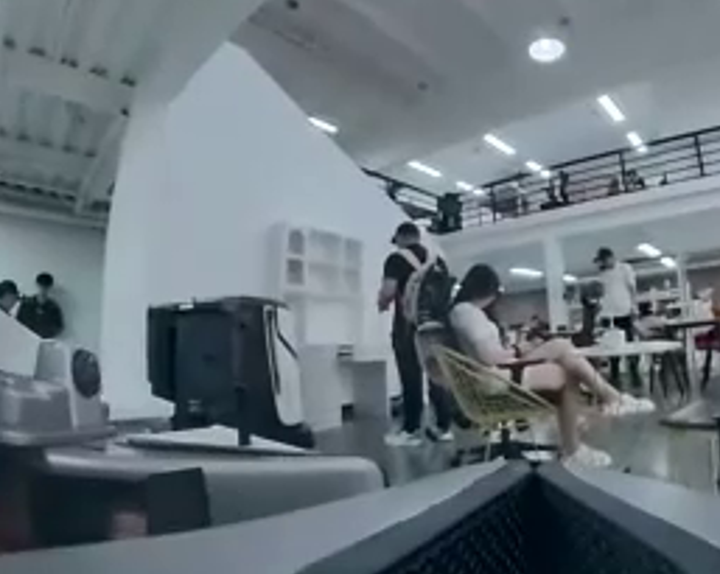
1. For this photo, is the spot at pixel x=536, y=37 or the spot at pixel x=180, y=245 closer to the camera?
the spot at pixel x=180, y=245
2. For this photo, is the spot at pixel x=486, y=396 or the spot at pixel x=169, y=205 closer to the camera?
the spot at pixel x=486, y=396
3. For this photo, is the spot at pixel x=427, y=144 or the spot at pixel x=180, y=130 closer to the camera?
the spot at pixel x=180, y=130
